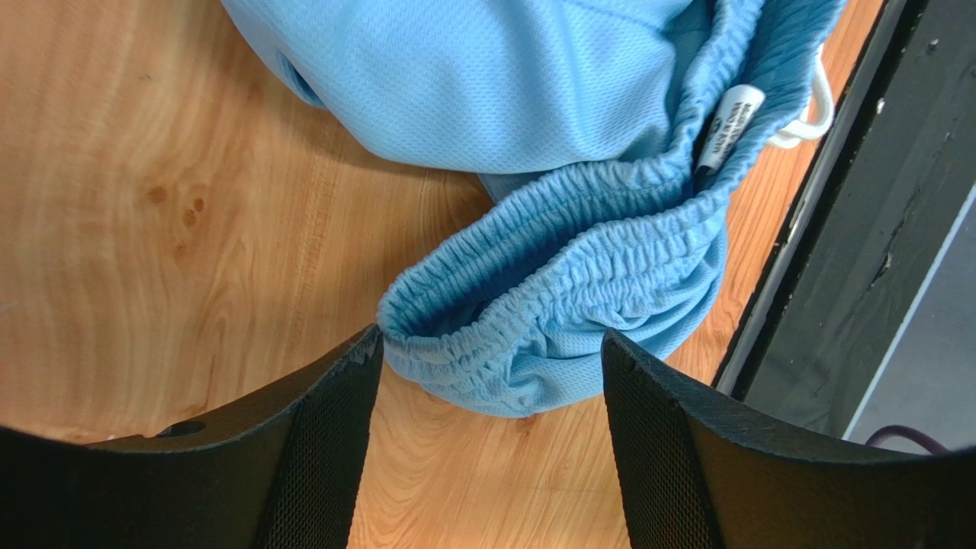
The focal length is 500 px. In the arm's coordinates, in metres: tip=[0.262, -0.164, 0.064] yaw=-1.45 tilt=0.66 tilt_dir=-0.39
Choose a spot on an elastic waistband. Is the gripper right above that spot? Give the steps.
Elastic waistband: pixel (550, 315)
Spot straight below the gripper: (485, 334)
Gap right in the picture: about 0.024 m
Gap up in the picture: about 0.001 m
Picture right, in the arm's axes = (cos(yaw), sin(yaw)) = (cos(-1.45), sin(-1.45)) = (0.121, -0.993)
Picture up, in the arm's axes = (-sin(yaw), cos(yaw)) = (0.993, 0.121)
Move = gap right * picture right + gap up * picture up = 0.024 * (0.121, -0.993) + 0.001 * (0.993, 0.121) = (0.004, -0.024) m
New position = tip + move = (0.262, -0.164) + (0.004, -0.024) = (0.266, -0.188) m
Distance to move = sqrt(0.004^2 + (-0.024)^2) = 0.024 m
Lined up (within 0.02 m)? 0.024 >= 0.02, so no
